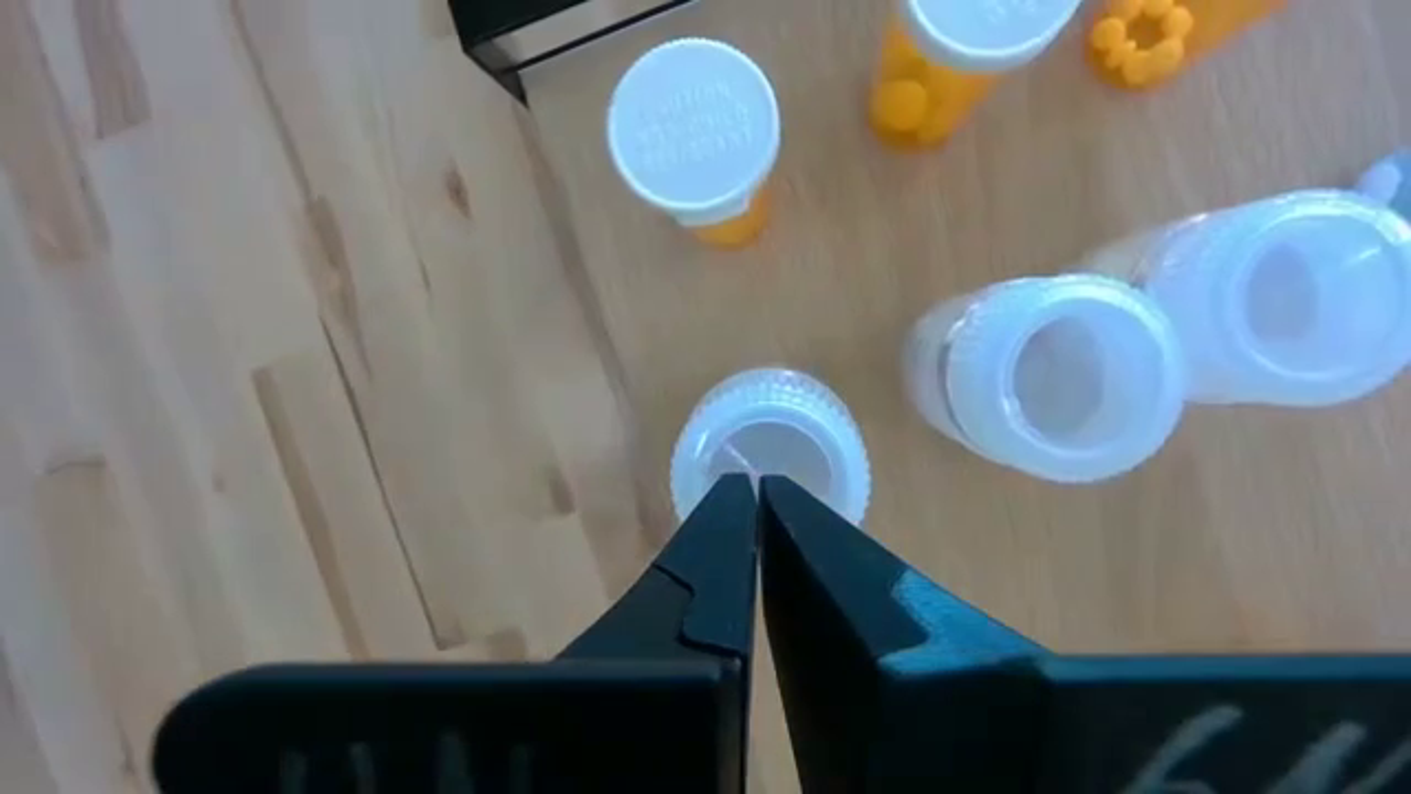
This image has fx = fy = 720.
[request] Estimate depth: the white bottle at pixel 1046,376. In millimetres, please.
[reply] 117 mm
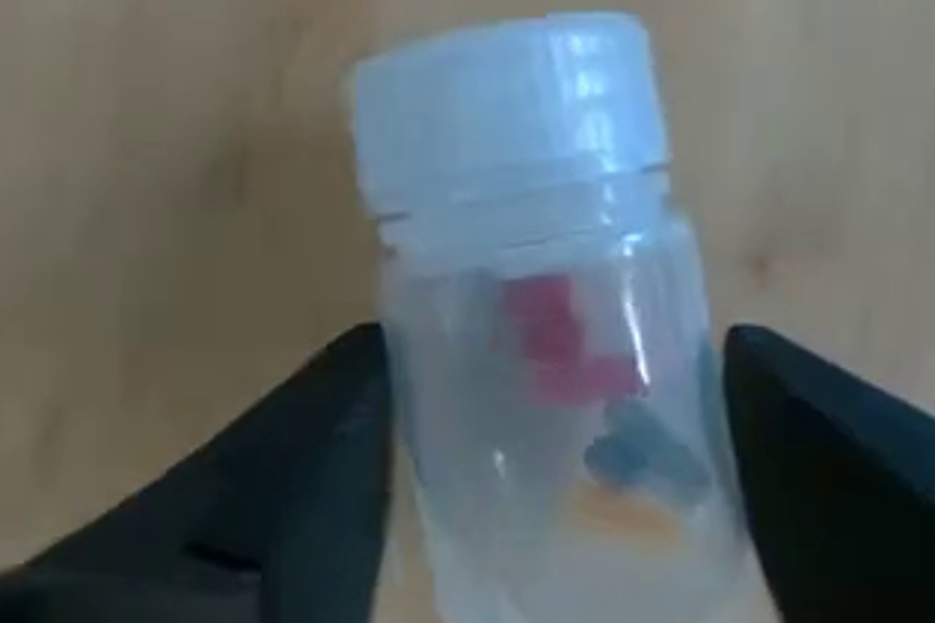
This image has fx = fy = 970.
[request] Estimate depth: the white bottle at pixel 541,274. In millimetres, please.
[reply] 97 mm
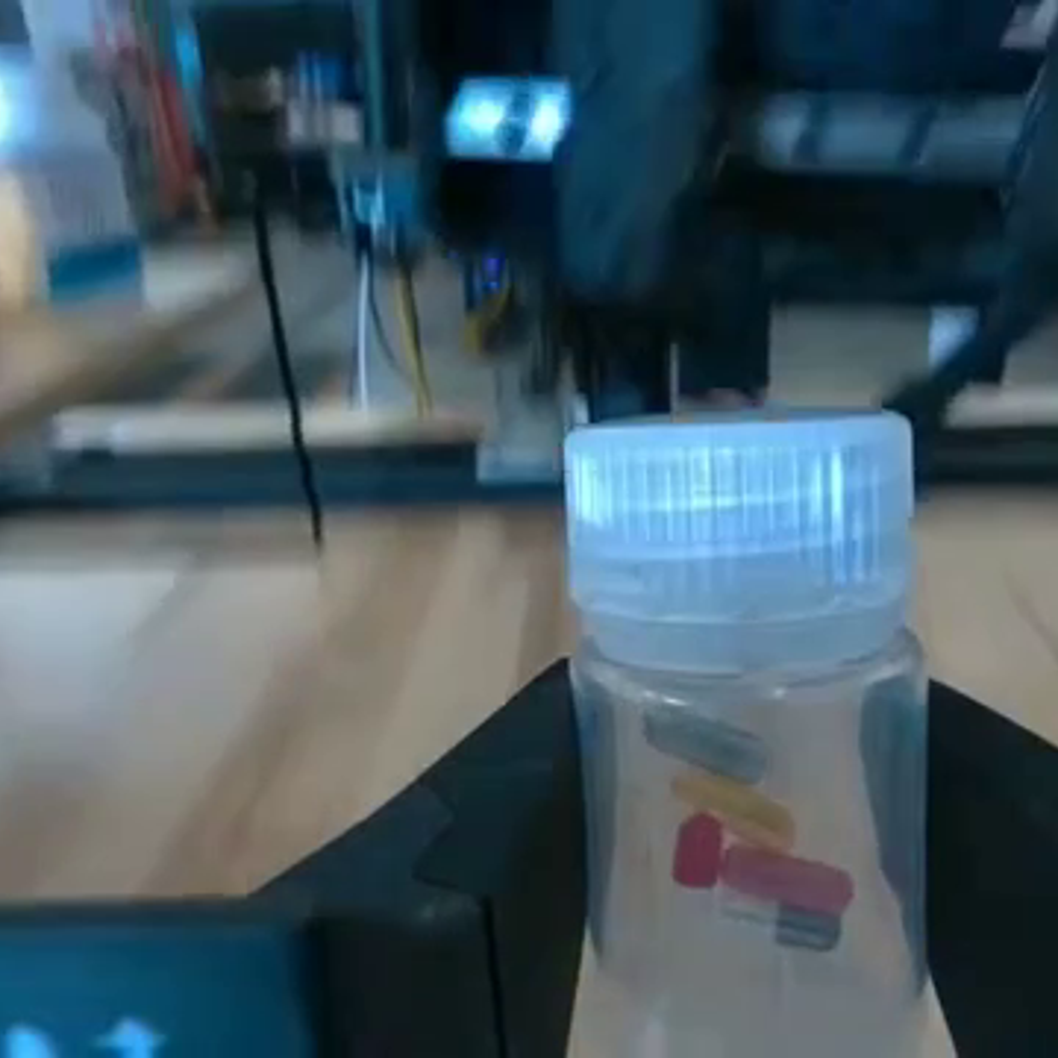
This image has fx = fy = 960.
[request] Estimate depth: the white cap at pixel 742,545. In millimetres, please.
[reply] 76 mm
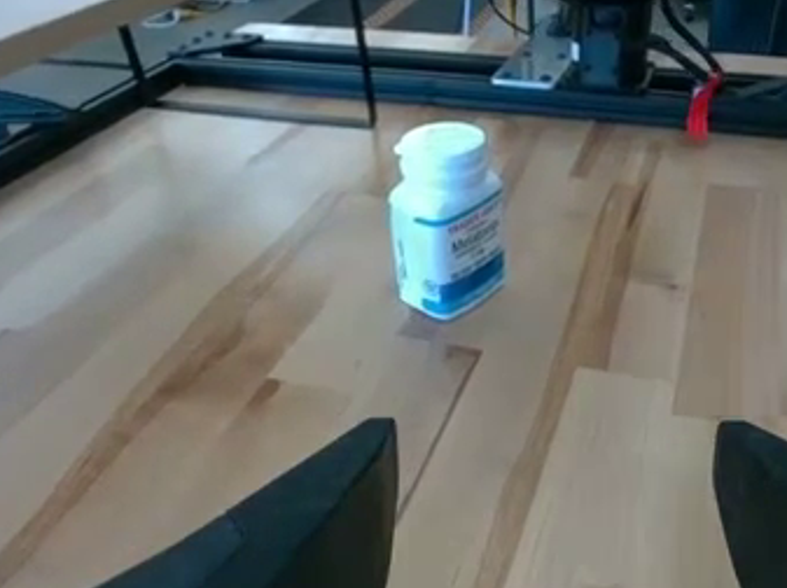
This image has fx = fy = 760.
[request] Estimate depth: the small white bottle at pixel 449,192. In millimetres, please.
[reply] 334 mm
